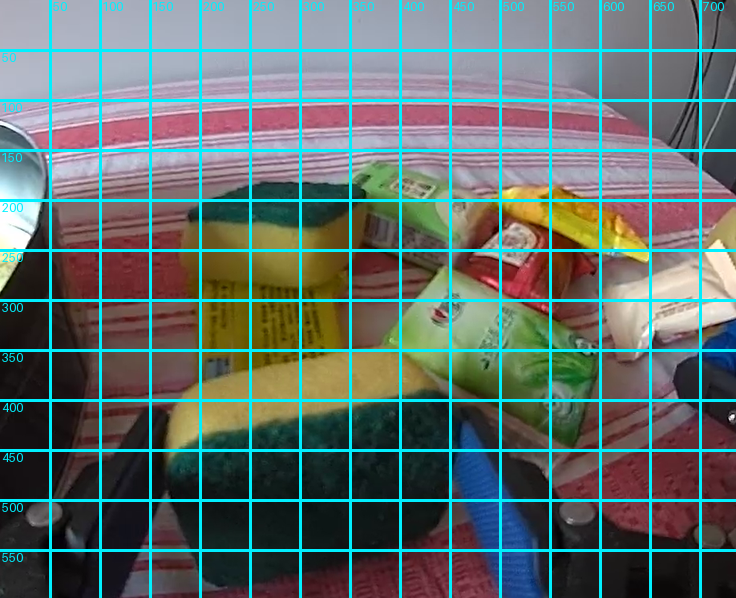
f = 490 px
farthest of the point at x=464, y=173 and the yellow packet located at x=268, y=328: The point at x=464, y=173.
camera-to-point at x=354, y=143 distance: 322 mm.
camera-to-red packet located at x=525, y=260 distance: 200 mm.
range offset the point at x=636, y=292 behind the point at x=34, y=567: 155 mm.
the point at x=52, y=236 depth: 121 mm.
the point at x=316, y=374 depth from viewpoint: 108 mm.
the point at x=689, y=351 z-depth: 207 mm.
